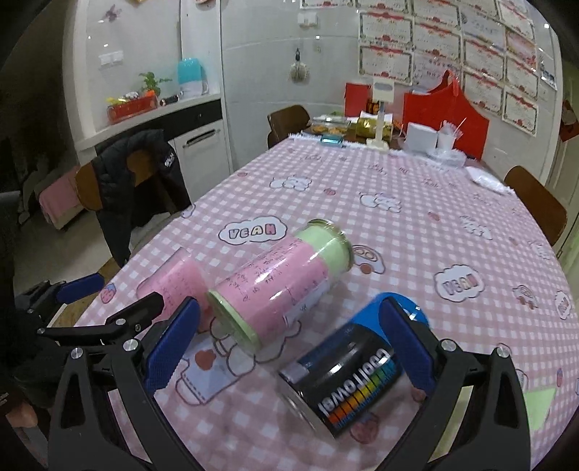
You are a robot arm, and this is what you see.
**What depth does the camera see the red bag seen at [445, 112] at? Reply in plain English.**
The depth is 65.1 centimeters.

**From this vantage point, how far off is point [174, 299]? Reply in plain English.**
I'd say 17.1 centimeters.

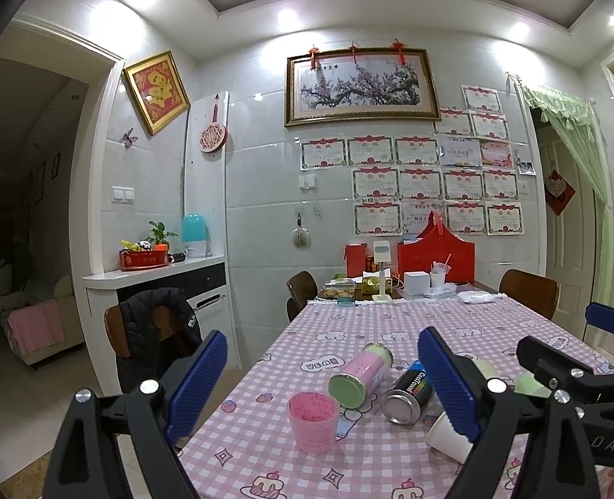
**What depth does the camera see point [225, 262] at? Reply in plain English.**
The depth is 166.5 centimeters.

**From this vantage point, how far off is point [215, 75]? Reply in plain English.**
I'd say 162.8 centimeters.

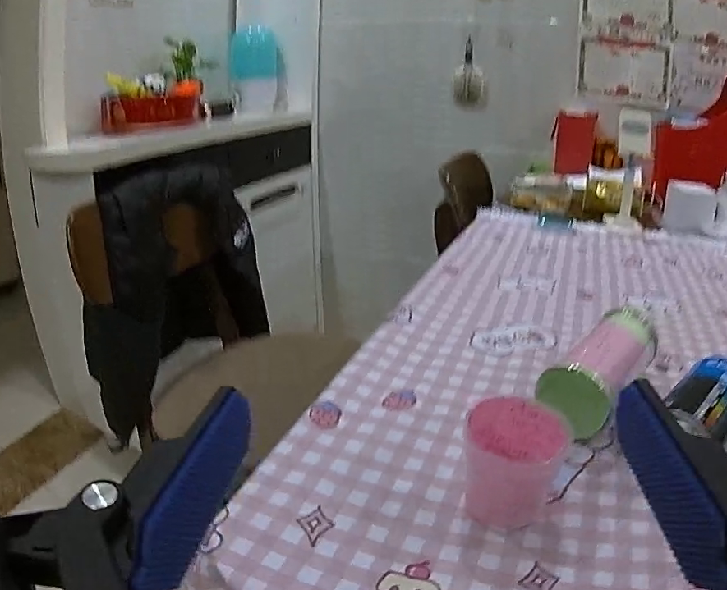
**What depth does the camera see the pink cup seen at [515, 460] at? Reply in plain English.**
The depth is 29.0 centimeters.

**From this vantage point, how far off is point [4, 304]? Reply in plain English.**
I'd say 216.4 centimeters.

